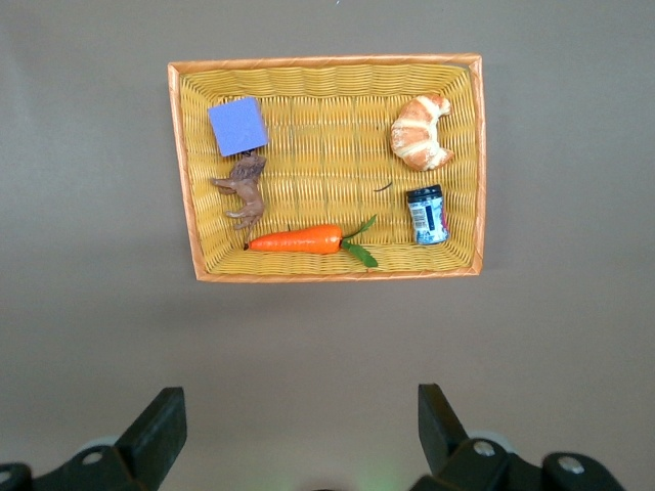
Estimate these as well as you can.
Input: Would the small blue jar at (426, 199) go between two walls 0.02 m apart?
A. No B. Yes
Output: A. No
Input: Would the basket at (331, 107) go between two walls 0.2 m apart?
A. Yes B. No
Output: B. No
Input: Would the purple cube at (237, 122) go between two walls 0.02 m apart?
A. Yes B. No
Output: B. No
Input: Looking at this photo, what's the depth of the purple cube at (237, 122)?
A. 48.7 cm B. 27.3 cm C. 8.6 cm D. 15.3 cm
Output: A. 48.7 cm
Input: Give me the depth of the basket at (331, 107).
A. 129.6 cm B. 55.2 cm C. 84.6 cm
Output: B. 55.2 cm
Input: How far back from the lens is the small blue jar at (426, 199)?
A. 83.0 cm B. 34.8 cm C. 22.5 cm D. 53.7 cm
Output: D. 53.7 cm
